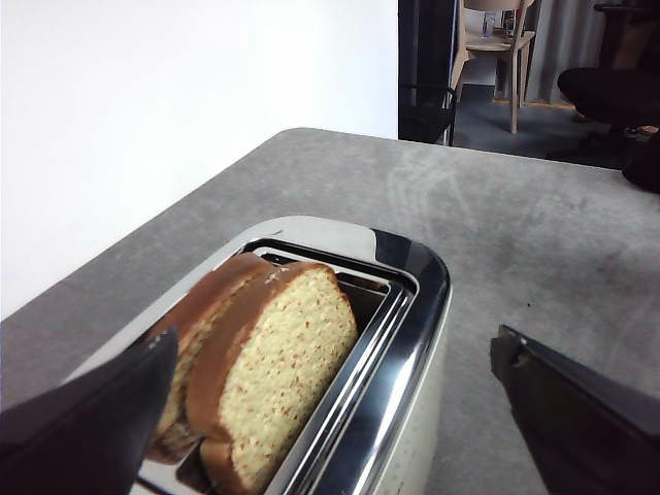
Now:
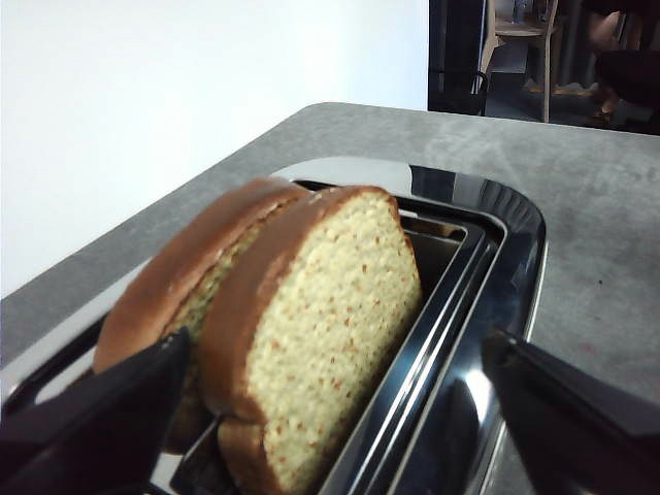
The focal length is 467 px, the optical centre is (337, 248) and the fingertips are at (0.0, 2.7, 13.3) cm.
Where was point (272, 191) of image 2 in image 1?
[242, 269]
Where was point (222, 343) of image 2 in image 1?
[203, 390]
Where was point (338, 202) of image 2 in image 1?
[286, 282]
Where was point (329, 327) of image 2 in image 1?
[279, 371]
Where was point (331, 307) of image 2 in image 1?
[281, 357]
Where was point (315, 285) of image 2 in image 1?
[268, 343]
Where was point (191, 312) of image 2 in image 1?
[183, 365]
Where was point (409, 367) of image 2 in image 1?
[338, 394]
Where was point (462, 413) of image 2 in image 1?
[376, 417]
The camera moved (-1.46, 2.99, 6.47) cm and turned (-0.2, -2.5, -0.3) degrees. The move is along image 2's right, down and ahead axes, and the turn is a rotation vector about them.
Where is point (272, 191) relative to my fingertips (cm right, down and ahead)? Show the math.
Same point in image 1: (242, 269)
Lens distortion: small
With the camera's turn undone = (242, 269) rotated by (0.2, 2.5, 0.3) degrees = (263, 267)
Shift in y = 267 - 191 = 76 px
Pixels from centre = 267 - 248 = 19 px
Depth = (focal length · move down - pixels from centre · move ahead) / shift = (467 · 2.99 - 19 · 6.47) / 76 = (1396.33 - 122.93) / 76 = 1273.4 / 76 = 16.8 cm
Right of the camera = (x - centre x) · depth / focal length = (272 - 337) · 16.8 / 467 = -2.3 cm
Down from the camera = (y - centre y) · depth / focal length = (191 - 248) · 16.8 / 467 = -2.1 cm
Offset = (right, down, depth) - fingertips = (-2.3, -2.1, 16.8) - (0.0, 2.7, 13.3) = (-2.3, -4.8, 3.5) cm
If I closed now, would that point be between the fingertips? no
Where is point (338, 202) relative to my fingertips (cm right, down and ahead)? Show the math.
Same point in image 1: (286, 282)
Lens distortion: small
With the camera's turn undone = (286, 282) rotated by (0.2, 2.5, 0.3) degrees = (306, 280)
Shift in y = 280 - 202 = 78 px
Pixels from centre = 280 - 248 = 32 px
Depth = (focal length · move down - pixels from centre · move ahead) / shift = (467 · 2.99 - 32 · 6.47) / 78 = (1396.33 - 207.04) / 78 = 1189.29 / 78 = 15.2 cm
Right of the camera = (x - centre x) · depth / focal length = (338 - 337) · 15.2 / 467 = 0.0 cm
Down from the camera = (y - centre y) · depth / focal length = (202 - 248) · 15.2 / 467 = -1.5 cm
Offset = (right, down, depth) - fingertips = (0.0, -1.5, 15.2) - (0.0, 2.7, 13.3) = (0.0, -4.2, 1.9) cm
If I closed now, would that point be between the fingertips? no
